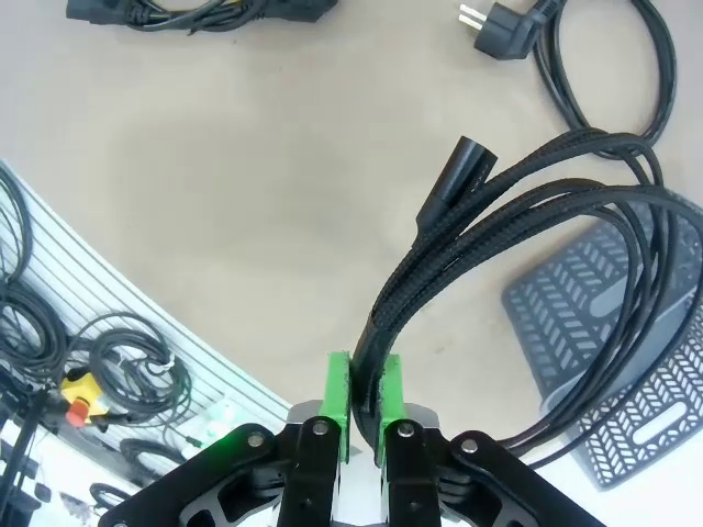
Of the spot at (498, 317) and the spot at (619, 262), the spot at (498, 317) is lower.
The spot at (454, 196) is 6.6in above the table.
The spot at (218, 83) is 0.0in above the table.
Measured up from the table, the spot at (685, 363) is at 1.2in.
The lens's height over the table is 10.8in.
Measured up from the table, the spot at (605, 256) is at 1.6in.
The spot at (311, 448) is 8.7in above the table.
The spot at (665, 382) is 1.4in above the table.
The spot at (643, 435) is 3.3in above the table.
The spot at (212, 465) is 9.0in above the table.
